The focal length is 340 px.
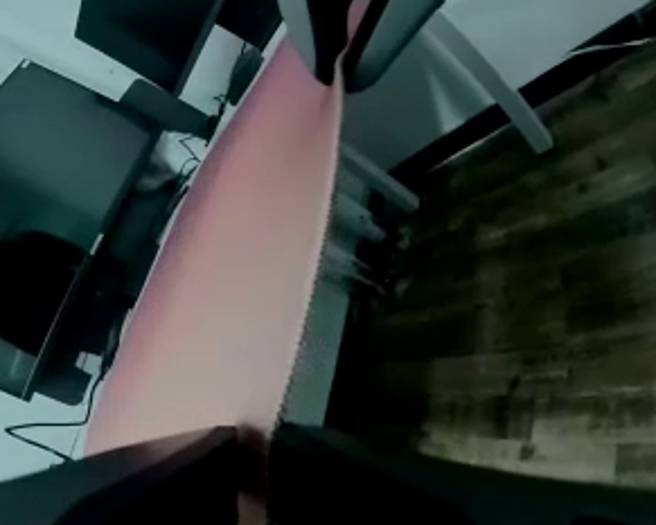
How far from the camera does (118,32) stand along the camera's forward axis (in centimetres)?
60.3

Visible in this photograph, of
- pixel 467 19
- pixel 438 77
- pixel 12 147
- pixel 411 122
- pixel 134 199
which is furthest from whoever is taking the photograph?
pixel 411 122

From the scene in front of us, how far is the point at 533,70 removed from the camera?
0.855 m

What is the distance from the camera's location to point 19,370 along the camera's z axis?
0.406m

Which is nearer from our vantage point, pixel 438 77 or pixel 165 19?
pixel 165 19

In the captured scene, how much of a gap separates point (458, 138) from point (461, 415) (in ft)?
2.843

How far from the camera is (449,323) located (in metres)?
0.973

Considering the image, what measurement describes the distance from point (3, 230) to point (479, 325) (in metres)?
1.097

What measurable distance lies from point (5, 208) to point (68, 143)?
0.600 ft

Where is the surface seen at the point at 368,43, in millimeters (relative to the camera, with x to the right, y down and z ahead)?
(22, -101, 145)

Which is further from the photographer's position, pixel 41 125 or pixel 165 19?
pixel 165 19

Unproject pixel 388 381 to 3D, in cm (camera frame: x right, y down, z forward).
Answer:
(20.1, 37.7, 106.6)

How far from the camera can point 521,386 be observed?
2.416 ft

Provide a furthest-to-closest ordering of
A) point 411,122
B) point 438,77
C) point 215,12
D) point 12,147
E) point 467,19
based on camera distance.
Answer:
point 411,122 → point 438,77 → point 467,19 → point 215,12 → point 12,147

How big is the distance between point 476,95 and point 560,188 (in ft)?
1.220

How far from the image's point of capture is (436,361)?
37.64 inches

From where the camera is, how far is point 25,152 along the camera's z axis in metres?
0.472

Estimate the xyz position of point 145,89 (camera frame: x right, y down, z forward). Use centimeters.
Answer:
(-45.5, -46.2, 74.0)

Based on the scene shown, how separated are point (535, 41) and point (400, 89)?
404mm

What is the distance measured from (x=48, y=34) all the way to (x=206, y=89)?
52.5 centimetres

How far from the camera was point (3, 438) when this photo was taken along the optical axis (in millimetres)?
476

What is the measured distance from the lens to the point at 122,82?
78.1 centimetres

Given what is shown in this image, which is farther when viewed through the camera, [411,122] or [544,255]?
[411,122]
